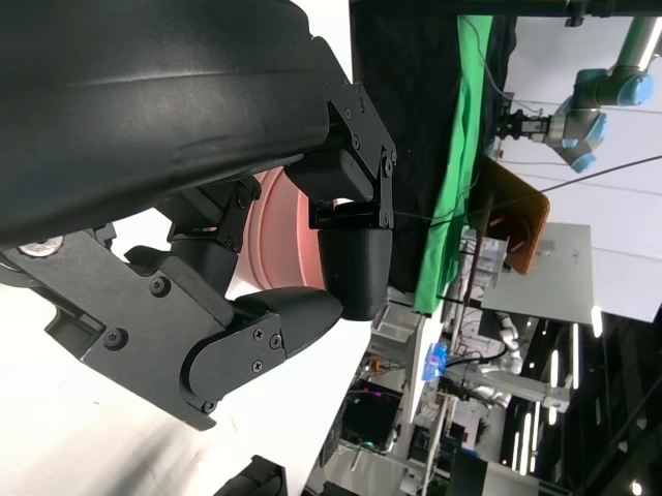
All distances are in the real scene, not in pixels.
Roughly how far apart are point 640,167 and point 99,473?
2.338 metres

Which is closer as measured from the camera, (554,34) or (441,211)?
(441,211)

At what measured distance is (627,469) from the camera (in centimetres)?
394.0

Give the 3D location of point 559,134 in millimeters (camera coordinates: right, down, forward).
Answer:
(697, -356, 1276)

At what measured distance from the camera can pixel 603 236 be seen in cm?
214.1

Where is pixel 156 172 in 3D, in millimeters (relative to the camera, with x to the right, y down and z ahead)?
(-28, -12, 63)

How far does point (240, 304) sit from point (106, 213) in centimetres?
5.7

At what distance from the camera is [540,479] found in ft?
16.052

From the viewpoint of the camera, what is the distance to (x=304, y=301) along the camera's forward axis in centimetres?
12.5

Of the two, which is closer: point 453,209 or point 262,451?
point 262,451

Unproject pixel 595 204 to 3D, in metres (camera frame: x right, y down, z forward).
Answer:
(1.321, -0.225, 2.078)

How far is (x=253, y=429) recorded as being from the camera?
0.486 meters

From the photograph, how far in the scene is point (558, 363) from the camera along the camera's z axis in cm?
494.0

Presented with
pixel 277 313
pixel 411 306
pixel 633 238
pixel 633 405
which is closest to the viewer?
pixel 277 313

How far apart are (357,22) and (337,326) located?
0.598 metres

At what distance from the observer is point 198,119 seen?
0.221 feet

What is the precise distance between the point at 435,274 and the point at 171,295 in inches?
42.38

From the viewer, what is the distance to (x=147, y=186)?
6.3 cm

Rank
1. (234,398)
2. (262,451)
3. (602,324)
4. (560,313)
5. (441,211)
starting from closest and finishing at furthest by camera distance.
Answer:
(234,398)
(262,451)
(441,211)
(560,313)
(602,324)

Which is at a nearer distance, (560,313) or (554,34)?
(560,313)

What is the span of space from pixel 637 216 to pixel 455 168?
1612mm

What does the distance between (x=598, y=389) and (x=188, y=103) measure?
589.2 cm

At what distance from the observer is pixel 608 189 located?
2.015 m
